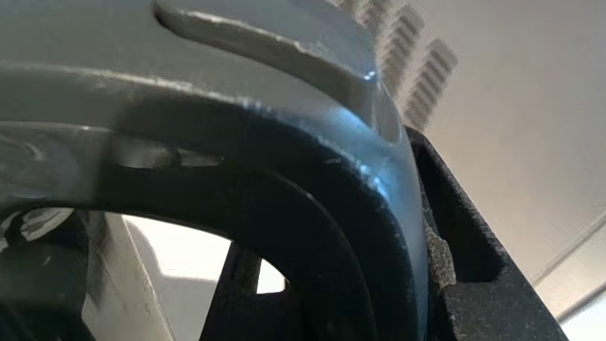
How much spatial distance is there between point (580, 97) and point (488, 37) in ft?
0.209

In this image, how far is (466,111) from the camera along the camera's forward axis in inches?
11.34

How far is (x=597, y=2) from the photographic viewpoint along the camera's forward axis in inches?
7.81

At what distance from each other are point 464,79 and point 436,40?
0.109 ft

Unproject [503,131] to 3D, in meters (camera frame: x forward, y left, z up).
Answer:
(0.266, -0.114, 0.022)

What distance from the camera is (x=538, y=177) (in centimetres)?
25.2

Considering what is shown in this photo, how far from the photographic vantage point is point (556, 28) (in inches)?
8.63

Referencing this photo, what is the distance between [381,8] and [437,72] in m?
0.072

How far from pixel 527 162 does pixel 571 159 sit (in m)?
0.028

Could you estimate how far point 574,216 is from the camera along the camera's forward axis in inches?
9.35

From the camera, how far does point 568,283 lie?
25.4cm

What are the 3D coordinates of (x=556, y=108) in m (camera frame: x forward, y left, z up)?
(0.230, -0.126, 0.031)

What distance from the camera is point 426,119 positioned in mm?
326

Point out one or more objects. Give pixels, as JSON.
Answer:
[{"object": "loop handle", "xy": [309, 209]}]

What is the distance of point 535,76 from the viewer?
9.34 inches
